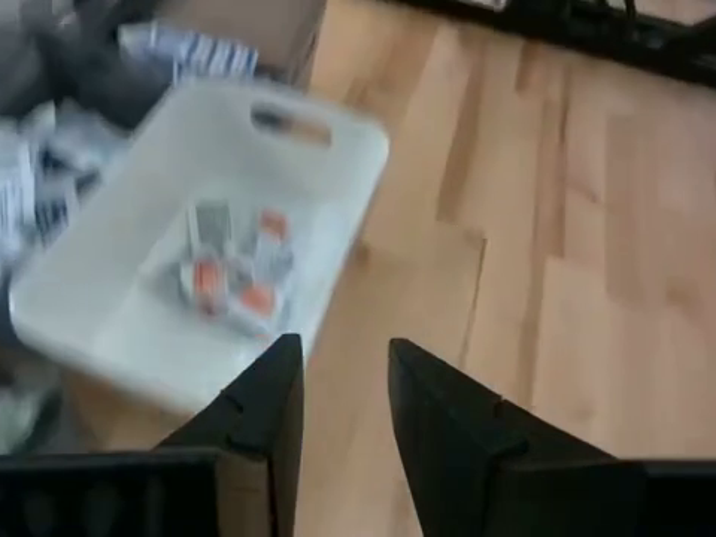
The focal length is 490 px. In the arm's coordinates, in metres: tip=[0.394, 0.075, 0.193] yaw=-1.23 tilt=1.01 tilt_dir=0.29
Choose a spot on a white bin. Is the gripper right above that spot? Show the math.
White bin: at (91, 315)
Going straight down, the gripper lands at: (300, 518)
Error right in the picture ≈ -0.121 m
Error up in the picture ≈ 0.097 m
Picture right, in the arm's axes = (cos(yaw), sin(yaw)) = (cos(-1.23), sin(-1.23)) = (0.334, -0.942)
Picture up, in the arm's axes = (-sin(yaw), cos(yaw)) = (0.942, 0.334)
Move = error right × picture right + error up × picture up = -0.121 × (0.334, -0.942) + 0.097 × (0.942, 0.334) = (0.051, 0.146) m
Target = tip + move = (0.394, 0.075) + (0.051, 0.146) = (0.445, 0.221) m
Distance to move = √(0.051² + 0.146²) = 0.155 m
Lined up (within 0.02 m)? 0.155 ≥ 0.02, so no
